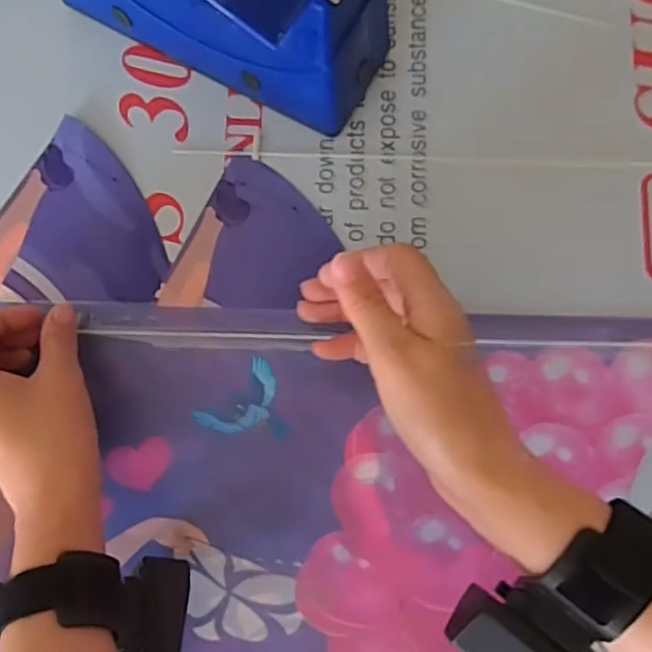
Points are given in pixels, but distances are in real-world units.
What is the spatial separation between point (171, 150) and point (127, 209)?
0.047m

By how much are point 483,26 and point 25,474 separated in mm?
369

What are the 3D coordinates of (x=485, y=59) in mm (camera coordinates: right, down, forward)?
(97, -160, 419)

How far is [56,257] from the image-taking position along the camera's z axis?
412mm

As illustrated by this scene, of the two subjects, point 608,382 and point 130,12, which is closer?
point 608,382

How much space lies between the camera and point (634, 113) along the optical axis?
404 millimetres

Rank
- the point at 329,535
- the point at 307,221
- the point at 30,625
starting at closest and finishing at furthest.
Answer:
the point at 30,625 < the point at 329,535 < the point at 307,221

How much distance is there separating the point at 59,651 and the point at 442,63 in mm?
383

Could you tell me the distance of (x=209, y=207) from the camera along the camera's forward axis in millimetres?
413

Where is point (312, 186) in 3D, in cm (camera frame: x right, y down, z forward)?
(-0.8, -8.3, 41.1)

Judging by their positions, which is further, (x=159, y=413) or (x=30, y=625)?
(x=159, y=413)

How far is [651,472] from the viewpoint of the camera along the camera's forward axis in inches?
14.14

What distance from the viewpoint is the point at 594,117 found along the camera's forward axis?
1.317 ft

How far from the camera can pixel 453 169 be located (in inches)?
16.00

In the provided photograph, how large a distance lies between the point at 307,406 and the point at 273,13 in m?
0.211

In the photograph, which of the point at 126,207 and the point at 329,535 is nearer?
the point at 329,535

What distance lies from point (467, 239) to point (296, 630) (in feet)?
0.796

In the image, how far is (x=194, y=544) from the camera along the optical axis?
367 millimetres

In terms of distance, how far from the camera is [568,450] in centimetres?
36.4

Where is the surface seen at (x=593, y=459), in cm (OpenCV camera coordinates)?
(14.8, 7.5, 36.2)

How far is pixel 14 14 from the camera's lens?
45.8 cm

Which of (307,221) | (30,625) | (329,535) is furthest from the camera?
(307,221)

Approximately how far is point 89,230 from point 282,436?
172 millimetres
